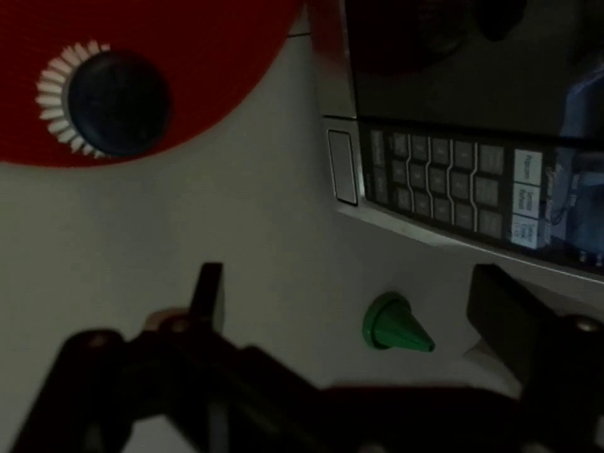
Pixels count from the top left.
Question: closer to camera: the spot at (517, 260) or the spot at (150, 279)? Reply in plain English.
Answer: For the spot at (517, 260) versus the spot at (150, 279), closer to the camera is the spot at (517, 260).

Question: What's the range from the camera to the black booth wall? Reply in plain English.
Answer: I can't find the black booth wall in this picture.

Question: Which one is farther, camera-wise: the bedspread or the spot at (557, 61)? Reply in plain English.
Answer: This photo doesn't show any bedspread.

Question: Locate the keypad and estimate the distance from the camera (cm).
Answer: (454, 183), 30.9 centimetres

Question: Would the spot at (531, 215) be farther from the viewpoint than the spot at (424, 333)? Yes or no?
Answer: no

